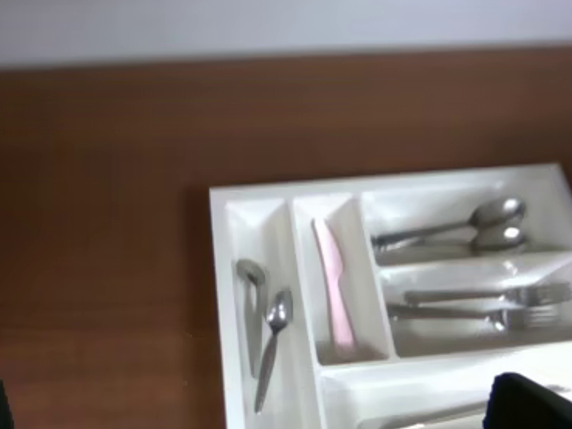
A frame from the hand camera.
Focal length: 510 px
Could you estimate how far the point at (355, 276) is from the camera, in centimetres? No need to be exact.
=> Approximately 59 centimetres.
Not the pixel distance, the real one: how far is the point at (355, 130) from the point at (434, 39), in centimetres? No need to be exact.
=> Approximately 21 centimetres.
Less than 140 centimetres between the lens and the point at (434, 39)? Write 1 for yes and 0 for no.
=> 1
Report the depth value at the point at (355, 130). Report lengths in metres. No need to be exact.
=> Approximately 0.71 metres.
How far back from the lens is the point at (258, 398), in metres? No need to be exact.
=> Approximately 0.53 metres.
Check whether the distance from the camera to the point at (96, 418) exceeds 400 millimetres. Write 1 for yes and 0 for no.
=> 1
